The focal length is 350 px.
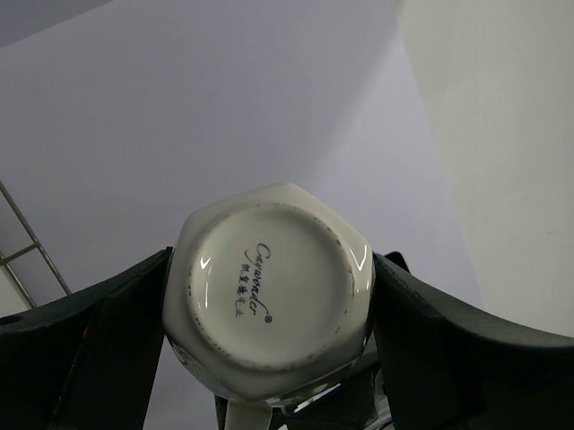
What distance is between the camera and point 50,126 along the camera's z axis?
0.630 meters

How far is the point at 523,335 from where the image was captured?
6.4 cm

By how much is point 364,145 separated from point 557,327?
824mm

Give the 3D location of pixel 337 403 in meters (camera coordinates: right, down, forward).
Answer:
(0.028, 0.102, 0.191)

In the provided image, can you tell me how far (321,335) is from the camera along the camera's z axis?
10.4 centimetres

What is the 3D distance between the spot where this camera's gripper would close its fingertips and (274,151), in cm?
58.0

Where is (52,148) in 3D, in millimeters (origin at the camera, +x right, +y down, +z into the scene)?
(-427, -127, 636)

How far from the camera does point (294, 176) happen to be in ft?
2.378

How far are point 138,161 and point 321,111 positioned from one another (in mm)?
372

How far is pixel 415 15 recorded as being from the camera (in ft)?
2.563

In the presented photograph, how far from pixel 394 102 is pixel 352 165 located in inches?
6.26

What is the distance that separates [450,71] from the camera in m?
0.819

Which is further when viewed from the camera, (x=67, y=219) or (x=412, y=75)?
(x=412, y=75)

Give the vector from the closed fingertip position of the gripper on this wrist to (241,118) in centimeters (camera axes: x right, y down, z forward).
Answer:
(-8.0, -21.1, 53.7)

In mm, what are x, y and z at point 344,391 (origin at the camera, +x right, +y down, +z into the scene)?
(34, 101, 202)

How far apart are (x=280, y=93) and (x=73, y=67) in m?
0.377

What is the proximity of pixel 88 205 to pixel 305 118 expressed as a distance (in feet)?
1.488

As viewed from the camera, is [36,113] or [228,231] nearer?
[228,231]

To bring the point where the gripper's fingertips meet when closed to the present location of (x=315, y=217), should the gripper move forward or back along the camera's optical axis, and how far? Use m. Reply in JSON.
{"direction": "back", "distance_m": 0.038}

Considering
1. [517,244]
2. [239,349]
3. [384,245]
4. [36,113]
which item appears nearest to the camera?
[239,349]

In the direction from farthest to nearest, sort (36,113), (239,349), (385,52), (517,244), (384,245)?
(517,244) > (384,245) > (385,52) > (36,113) > (239,349)

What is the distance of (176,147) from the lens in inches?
26.52

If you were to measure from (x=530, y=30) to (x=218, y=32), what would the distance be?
739mm

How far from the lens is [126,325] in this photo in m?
0.100

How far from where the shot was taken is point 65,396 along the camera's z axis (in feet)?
0.242

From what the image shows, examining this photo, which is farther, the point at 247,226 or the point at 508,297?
the point at 508,297

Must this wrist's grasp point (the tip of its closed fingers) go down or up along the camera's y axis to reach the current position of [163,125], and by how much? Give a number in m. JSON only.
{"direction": "up", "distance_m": 0.191}
